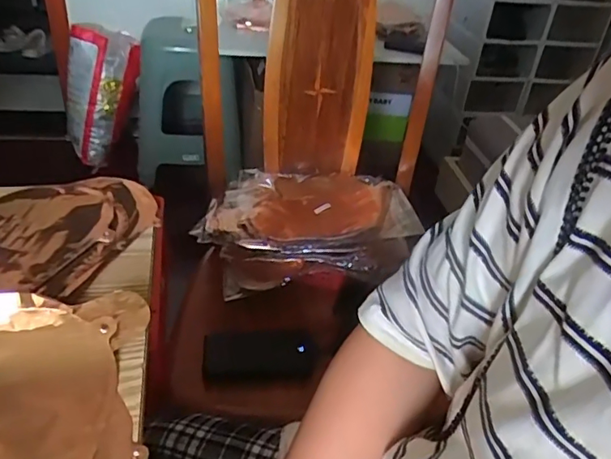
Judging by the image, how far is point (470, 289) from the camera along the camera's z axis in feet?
1.047

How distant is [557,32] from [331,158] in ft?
5.731

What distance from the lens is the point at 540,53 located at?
2.356 metres

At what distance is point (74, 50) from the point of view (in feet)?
6.888

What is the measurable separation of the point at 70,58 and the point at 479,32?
167.7 cm

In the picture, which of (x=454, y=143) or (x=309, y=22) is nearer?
(x=309, y=22)

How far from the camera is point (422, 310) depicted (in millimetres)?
362

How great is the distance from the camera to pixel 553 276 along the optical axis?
25.0 cm

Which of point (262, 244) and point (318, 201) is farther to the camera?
point (318, 201)

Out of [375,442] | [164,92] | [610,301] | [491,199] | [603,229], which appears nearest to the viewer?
[610,301]

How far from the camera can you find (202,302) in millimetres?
868

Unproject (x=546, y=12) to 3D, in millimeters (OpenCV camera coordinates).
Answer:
(1039, -934, 2291)

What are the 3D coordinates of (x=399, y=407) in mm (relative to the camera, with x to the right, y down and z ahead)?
(66, 126, 377)

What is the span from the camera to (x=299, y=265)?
853 mm

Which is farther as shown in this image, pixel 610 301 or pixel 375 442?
pixel 375 442

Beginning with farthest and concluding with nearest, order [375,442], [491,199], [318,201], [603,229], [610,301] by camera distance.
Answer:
[318,201] > [375,442] > [491,199] > [603,229] > [610,301]

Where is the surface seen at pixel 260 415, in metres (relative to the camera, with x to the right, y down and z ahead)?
(-0.062, 0.257, 0.734)

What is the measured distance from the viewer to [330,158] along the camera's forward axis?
1.137 metres

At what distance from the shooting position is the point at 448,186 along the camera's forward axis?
1956 mm

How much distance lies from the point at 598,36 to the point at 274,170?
6.827ft

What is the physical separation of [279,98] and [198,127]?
4.880 feet

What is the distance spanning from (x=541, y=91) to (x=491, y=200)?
2.409 meters

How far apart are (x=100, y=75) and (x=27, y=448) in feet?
7.078
